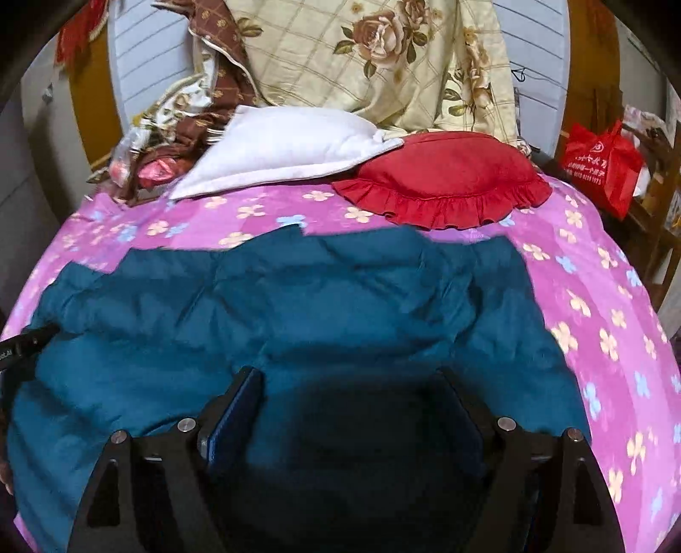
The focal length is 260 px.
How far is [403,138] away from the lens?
1.205 ft

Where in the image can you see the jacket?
(298, 298)

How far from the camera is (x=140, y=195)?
1.789 feet

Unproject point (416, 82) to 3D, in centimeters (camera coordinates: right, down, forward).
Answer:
(20.4, -60.5, 51.3)

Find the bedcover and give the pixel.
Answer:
(596, 298)

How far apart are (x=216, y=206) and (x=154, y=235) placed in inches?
4.69

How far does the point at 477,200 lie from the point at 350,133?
0.247 metres

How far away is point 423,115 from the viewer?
57.4 centimetres

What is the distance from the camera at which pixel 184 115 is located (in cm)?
50.5

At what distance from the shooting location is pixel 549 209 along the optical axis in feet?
1.147

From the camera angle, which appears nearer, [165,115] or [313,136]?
[313,136]

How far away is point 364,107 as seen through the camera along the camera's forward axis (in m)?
0.562

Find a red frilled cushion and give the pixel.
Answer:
[447, 179]

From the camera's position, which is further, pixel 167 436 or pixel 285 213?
pixel 285 213

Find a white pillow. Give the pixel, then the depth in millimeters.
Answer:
(290, 145), 388 millimeters

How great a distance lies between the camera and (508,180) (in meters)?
0.353

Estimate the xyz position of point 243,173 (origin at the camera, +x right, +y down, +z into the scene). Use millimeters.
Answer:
(-174, -225, 397)

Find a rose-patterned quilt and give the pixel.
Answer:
(383, 55)

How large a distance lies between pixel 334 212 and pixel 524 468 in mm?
344

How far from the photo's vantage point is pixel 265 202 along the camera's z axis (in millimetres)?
374

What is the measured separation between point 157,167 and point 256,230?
50.7cm

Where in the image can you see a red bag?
[600,162]

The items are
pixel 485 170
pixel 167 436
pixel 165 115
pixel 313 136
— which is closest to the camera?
pixel 167 436
